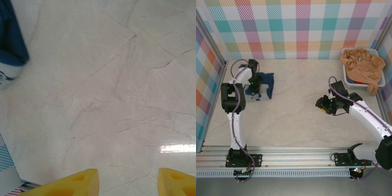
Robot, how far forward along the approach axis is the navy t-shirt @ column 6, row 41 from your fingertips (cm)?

About 31.1 centimeters along the axis.

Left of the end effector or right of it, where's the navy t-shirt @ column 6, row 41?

Left, no doubt.

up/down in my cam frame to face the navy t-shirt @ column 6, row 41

It's up.

